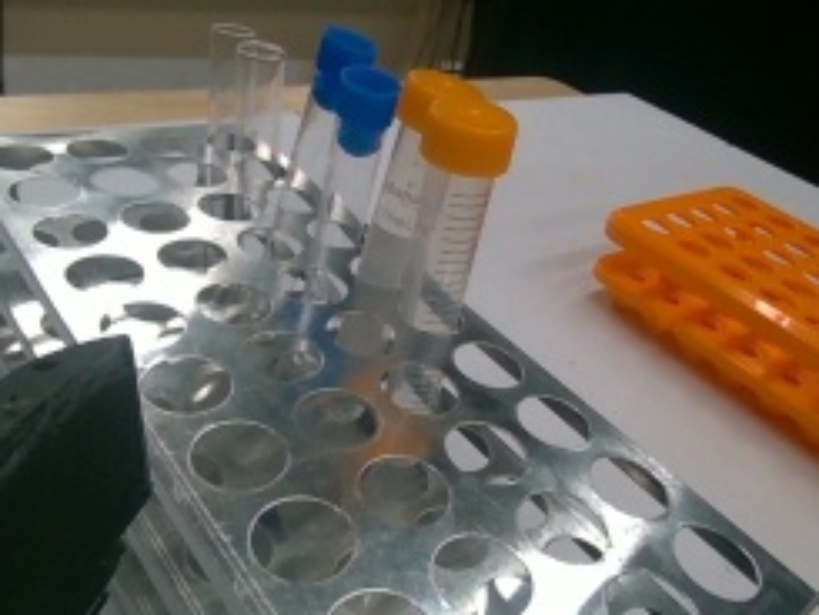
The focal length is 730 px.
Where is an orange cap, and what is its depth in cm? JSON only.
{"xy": [469, 128], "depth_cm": 15.7}
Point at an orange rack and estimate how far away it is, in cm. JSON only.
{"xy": [777, 305], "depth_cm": 31.0}
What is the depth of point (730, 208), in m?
0.397
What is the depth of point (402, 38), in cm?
190.7
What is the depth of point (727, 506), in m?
0.271
